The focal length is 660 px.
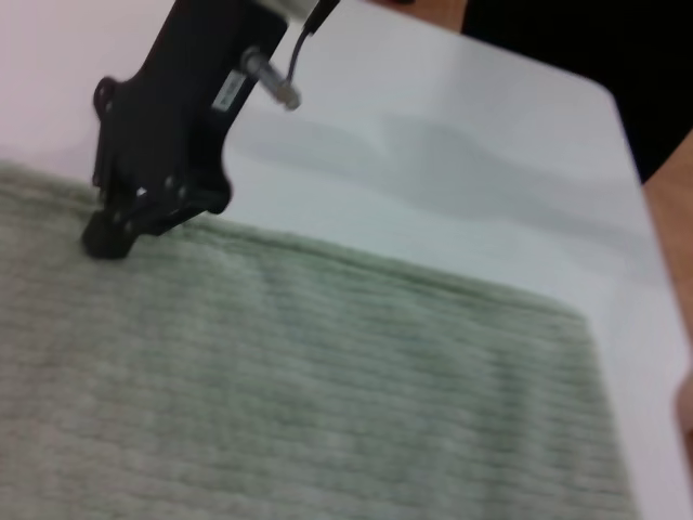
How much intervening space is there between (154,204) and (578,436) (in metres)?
0.228

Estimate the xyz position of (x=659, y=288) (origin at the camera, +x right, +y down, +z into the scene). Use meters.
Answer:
(0.216, 0.017, 0.450)

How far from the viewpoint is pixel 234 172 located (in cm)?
41.2

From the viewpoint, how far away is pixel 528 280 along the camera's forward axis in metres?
0.415

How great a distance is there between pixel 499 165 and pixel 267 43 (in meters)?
0.289

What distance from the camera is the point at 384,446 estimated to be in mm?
289

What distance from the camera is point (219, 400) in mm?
284

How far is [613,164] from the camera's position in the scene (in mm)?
562

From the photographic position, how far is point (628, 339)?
401 millimetres

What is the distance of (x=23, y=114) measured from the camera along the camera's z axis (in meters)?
0.396

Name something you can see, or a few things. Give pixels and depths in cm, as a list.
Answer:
- towel (326,379): 30.6 cm

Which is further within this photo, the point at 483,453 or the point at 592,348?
the point at 592,348

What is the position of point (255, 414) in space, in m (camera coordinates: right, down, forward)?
(-0.036, 0.065, 0.284)

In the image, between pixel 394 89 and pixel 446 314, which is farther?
pixel 394 89

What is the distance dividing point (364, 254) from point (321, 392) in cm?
9.8

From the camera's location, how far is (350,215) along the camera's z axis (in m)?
0.412

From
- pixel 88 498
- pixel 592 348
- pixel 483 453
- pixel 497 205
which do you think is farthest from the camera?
pixel 497 205

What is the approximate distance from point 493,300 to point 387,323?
2.72 inches
